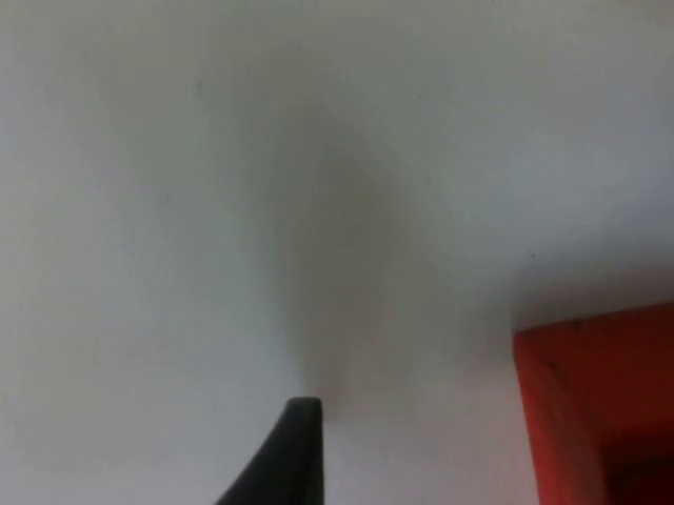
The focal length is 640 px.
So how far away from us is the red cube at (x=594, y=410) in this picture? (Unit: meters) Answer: Approx. 0.095 meters
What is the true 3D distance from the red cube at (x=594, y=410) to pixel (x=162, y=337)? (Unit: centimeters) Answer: Approx. 8.5 centimeters
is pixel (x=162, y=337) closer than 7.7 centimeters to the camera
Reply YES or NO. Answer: NO
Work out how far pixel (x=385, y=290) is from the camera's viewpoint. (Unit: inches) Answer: Approx. 5.2 inches
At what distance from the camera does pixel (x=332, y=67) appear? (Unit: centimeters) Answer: Approx. 12.7 centimeters
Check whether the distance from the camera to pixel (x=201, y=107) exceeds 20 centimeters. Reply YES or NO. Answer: NO
